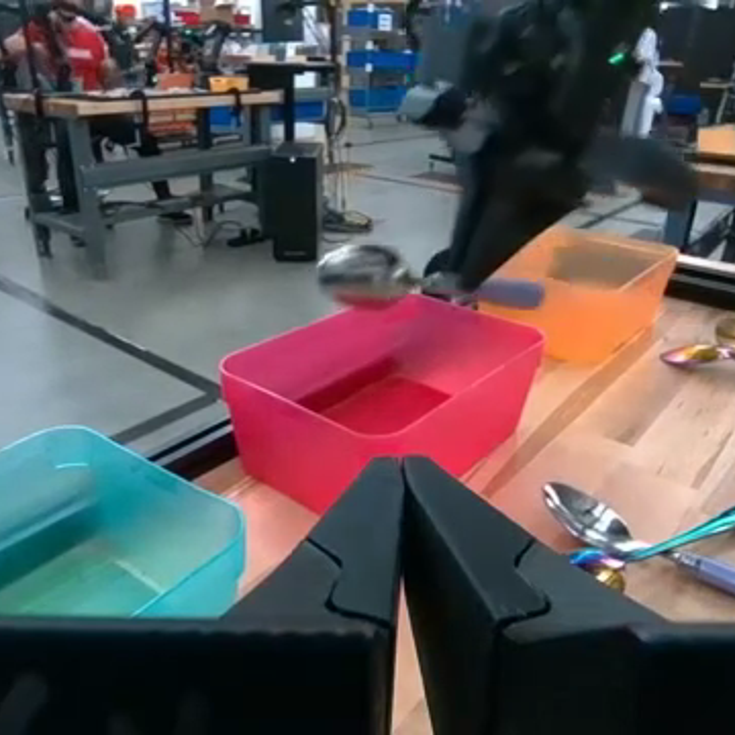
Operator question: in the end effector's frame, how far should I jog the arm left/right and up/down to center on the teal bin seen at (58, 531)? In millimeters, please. Left: 146 mm, then down: 121 mm.
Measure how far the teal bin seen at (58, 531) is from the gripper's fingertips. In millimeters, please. 254 mm.
